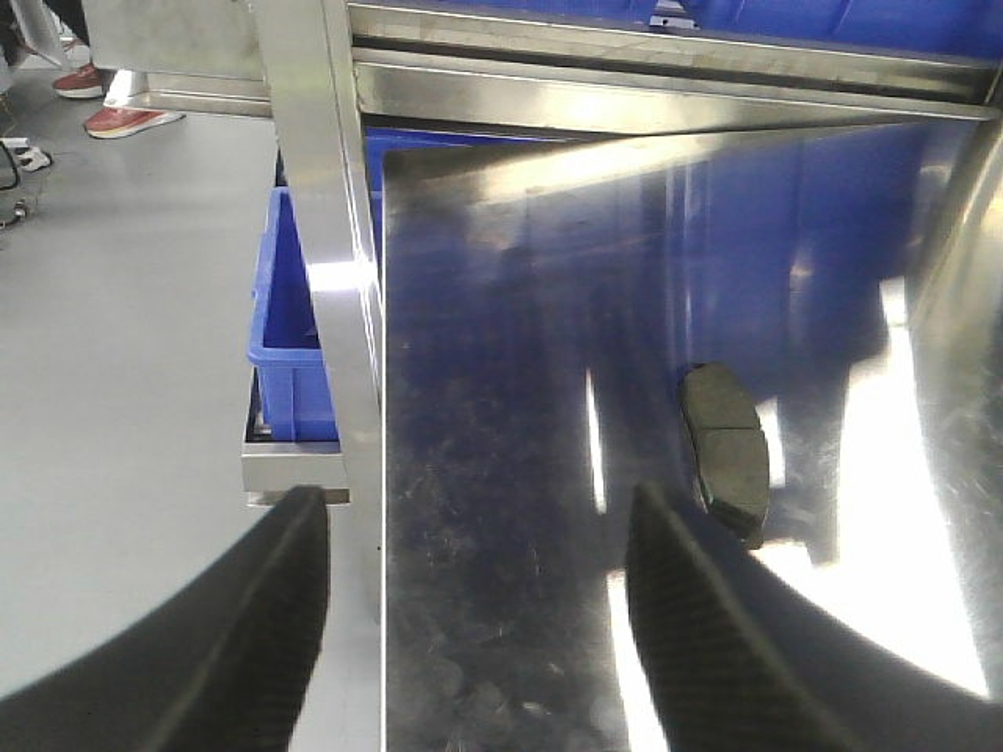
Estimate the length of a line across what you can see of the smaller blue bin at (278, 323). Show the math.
Actual size: about 27.1 cm
Edges: (261, 239), (302, 440)
Apparent size = sqrt((302 - 261)^2 + (440 - 239)^2) = 205 px
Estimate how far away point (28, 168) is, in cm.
227.7
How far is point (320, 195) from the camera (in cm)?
62.9
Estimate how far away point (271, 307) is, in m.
0.936
